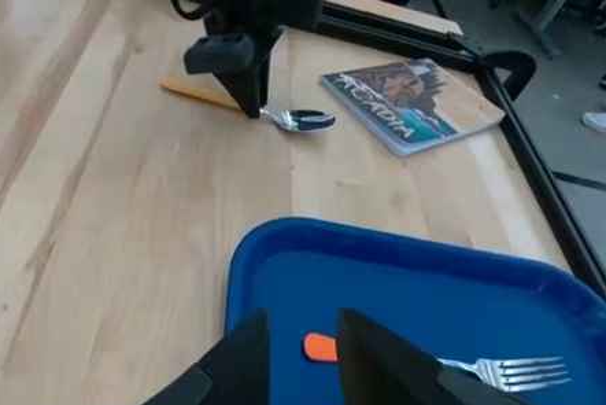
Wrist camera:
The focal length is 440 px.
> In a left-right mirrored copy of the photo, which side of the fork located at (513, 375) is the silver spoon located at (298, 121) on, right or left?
right
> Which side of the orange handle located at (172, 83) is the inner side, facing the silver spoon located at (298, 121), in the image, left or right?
right
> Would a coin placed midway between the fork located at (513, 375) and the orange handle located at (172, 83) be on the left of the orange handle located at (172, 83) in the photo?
no
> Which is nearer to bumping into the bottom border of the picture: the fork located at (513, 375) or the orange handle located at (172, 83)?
the fork
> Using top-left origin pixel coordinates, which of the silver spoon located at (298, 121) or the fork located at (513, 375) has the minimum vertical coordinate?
the silver spoon
